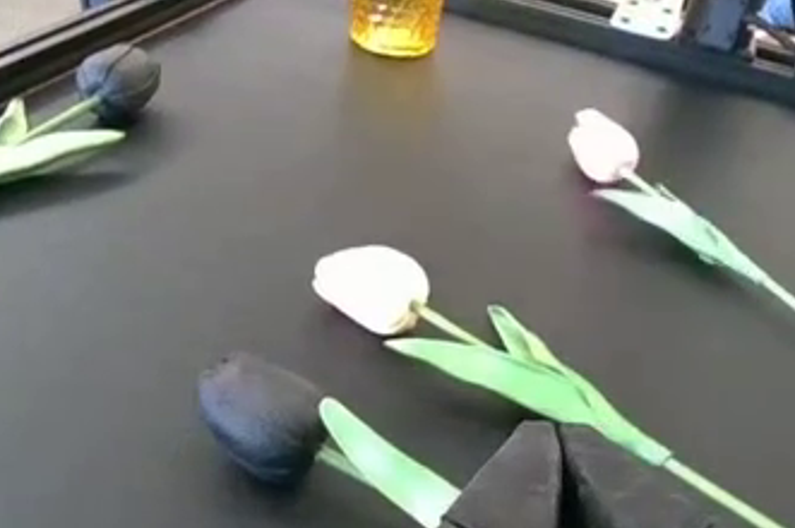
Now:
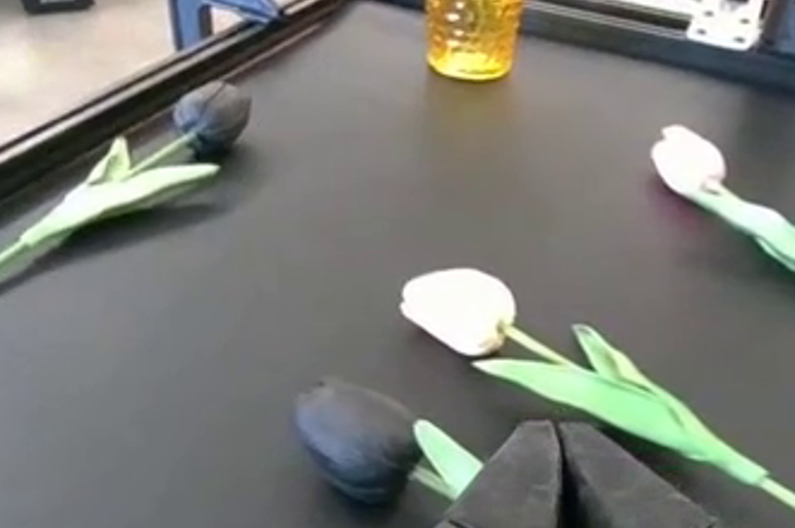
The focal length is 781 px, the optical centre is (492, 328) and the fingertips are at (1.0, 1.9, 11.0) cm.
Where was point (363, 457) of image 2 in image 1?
[268, 436]
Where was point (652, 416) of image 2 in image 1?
[562, 397]
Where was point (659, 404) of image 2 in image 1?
[569, 385]
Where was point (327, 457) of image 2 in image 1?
[231, 436]
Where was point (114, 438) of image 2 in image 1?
[2, 414]
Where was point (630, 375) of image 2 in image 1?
[542, 357]
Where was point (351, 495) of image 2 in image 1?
[258, 476]
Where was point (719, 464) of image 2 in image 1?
[626, 445]
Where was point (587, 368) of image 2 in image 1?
[500, 348]
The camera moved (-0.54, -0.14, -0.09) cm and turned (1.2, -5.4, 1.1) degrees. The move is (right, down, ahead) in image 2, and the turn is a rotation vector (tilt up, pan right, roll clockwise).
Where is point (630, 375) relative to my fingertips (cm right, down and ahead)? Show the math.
In image 1: (542, 357)
Lens distortion: small
With the camera's turn undone = (542, 357) rotated by (-1.2, 5.4, -1.1) degrees = (617, 372)
Parallax in x = 617 − 630 = -13 px
Pixels from centre = 617 − 492 = 125 px
Depth = (focal length × move right − pixels from centre × move ahead) / parallax = (781 × (-0.54) − 125 × (-0.09)) / (-13) = (-421.74 − (-11.25)) / (-13) = -410.49 / (-13) = 31.6 cm
Right of the camera = (x − centre x) × depth / focal length = (630 − 492) × 31.6 / 781 = 5.6 cm
Down from the camera = (y − centre y) × depth / focal length = (375 − 328) × 31.6 / 781 = 1.9 cm
From the fingertips = (right, down, depth) − fingertips = (5.6, 1.9, 31.6) − (1.0, 1.9, 11.0) = (4.6, 0.0, 20.6) cm
Would the fingertips close on that exact spot? no
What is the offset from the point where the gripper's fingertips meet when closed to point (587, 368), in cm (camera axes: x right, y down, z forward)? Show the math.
In image 1: (500, 348)
Lens distortion: small
With the camera's turn undone = (500, 348) rotated by (-1.2, 5.4, -1.1) degrees = (574, 364)
Parallax in x = 574 − 587 = -13 px
Pixels from centre = 574 − 492 = 82 px
Depth = (focal length × move right − pixels from centre × move ahead) / parallax = (781 × (-0.54) − 82 × (-0.09)) / (-13) = (-421.74 − (-7.38)) / (-13) = -414.36 / (-13) = 31.9 cm
Right of the camera = (x − centre x) × depth / focal length = (587 − 492) × 31.9 / 781 = 3.9 cm
Down from the camera = (y − centre y) × depth / focal length = (368 − 328) × 31.9 / 781 = 1.6 cm
From the fingertips = (right, down, depth) − fingertips = (3.9, 1.6, 31.9) − (1.0, 1.9, 11.0) = (2.9, -0.3, 20.9) cm
Would the fingertips close on that exact spot? no
